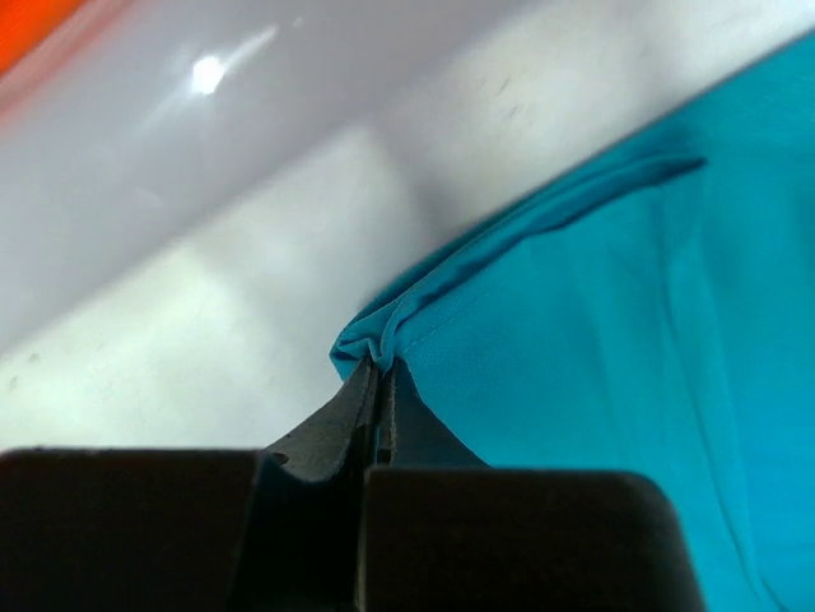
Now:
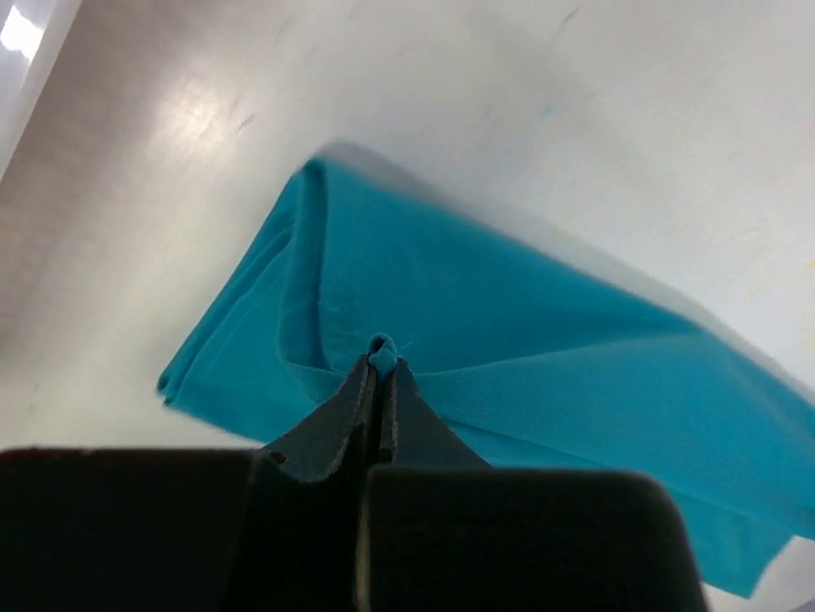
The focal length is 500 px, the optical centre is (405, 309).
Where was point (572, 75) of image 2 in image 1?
out of view
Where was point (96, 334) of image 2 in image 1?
[141, 323]
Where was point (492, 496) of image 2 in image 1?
on the gripper
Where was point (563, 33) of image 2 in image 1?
out of view
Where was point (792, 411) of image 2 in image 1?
out of view
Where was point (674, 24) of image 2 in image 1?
out of view
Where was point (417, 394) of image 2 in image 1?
on the gripper
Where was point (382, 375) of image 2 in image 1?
on the gripper
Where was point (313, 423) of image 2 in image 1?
on the gripper
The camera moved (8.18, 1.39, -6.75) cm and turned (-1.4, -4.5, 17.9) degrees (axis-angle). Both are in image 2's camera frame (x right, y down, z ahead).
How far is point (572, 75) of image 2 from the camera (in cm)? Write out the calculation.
Match in image 1: out of view, so can't triangulate
Estimated depth: about 21.2 cm
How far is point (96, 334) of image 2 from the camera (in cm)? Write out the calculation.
Match in image 1: (141, 323)
Lens distortion: small
Without the rotation = (141, 323) rotated by (1.4, 4.5, -17.9) degrees = (204, 382)
Parallax in x = 204 - 96 = 108 px
Pixels from centre = 204 - 405 = -201 px
Depth = (focal length * move right - pixels from centre * move ahead) / parallax = (500 * 8.18 - (-201) * (-6.75)) / 108 = (4090 - 1356.75) / 108 = 2733.25 / 108 = 25.3 cm
